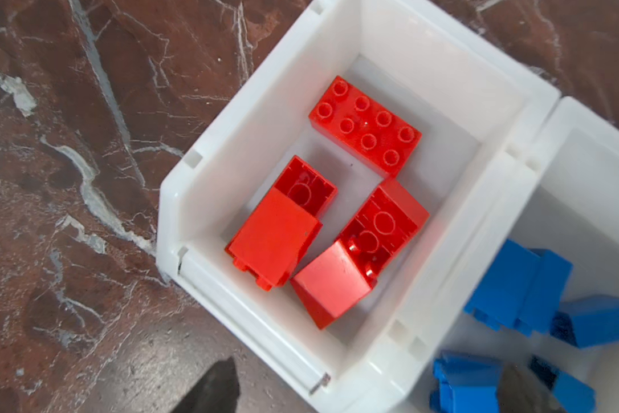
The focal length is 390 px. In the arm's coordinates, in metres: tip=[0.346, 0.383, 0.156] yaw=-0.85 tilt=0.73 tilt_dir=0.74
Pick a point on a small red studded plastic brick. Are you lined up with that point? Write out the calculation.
Small red studded plastic brick: at (348, 117)
Spot straight below the gripper: (362, 315)
Gap right in the image ≈ -0.008 m
Gap up in the image ≈ 0.109 m
Image right, in the arm's axes = (cos(yaw), sin(yaw)) = (cos(-0.85), sin(-0.85)) = (0.660, -0.751)
Image up, in the arm's axes = (-sin(yaw), cos(yaw)) = (0.751, 0.660)
Move = gap right × image right + gap up × image up = -0.008 × (0.660, -0.751) + 0.109 × (0.751, 0.660) = (0.077, 0.078) m
Target = tip + move = (0.346, 0.383) + (0.077, 0.078) = (0.423, 0.461) m
Distance to move = √(0.077² + 0.078²) = 0.110 m
Lined up (within 0.02 m)? 0.110 ≥ 0.02, so no
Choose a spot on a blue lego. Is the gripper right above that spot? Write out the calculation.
Blue lego: at (576, 397)
Spot straight below the gripper: (362, 315)
Gap right in the image ≈ 0.106 m
Gap up in the image ≈ -0.034 m
Image right, in the arm's axes = (cos(yaw), sin(yaw)) = (cos(-0.85), sin(-0.85)) = (0.660, -0.751)
Image up, in the arm's axes = (-sin(yaw), cos(yaw)) = (0.751, 0.660)
Move = gap right × image right + gap up × image up = 0.106 × (0.660, -0.751) + (-0.034) × (0.751, 0.660) = (0.044, -0.102) m
Target = tip + move = (0.346, 0.383) + (0.044, -0.102) = (0.390, 0.281) m
Distance to move = √(0.044² + (-0.102)²) = 0.111 m
Lined up (within 0.02 m)? 0.111 ≥ 0.02, so no
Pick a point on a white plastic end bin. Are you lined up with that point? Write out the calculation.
White plastic end bin: at (371, 33)
Spot straight below the gripper: (362, 315)
Gap right in the image ≈ 0.006 m
Gap up in the image ≈ 0.149 m
Image right, in the arm's axes = (cos(yaw), sin(yaw)) = (cos(-0.85), sin(-0.85)) = (0.660, -0.751)
Image up, in the arm's axes = (-sin(yaw), cos(yaw)) = (0.751, 0.660)
Move = gap right × image right + gap up × image up = 0.006 × (0.660, -0.751) + 0.149 × (0.751, 0.660) = (0.116, 0.094) m
Target = tip + move = (0.346, 0.383) + (0.116, 0.094) = (0.462, 0.477) m
Distance to move = √(0.116² + 0.094²) = 0.149 m
Lined up (within 0.02 m)? 0.149 ≥ 0.02, so no
